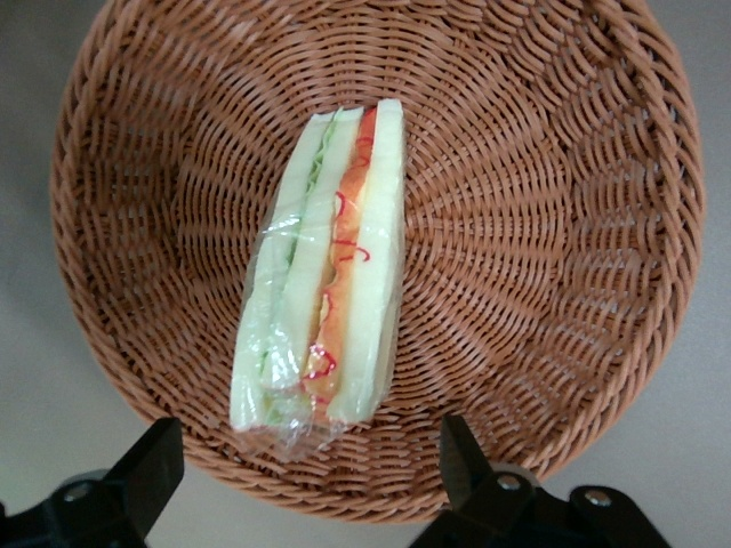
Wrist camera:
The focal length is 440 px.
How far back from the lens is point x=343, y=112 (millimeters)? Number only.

216

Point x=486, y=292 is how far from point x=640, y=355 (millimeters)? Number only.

77

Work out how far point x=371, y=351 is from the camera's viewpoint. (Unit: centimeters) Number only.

14.9

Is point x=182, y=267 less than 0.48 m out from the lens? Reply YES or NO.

YES

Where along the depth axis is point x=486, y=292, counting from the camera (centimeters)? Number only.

24.0

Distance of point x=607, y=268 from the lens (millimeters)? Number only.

213

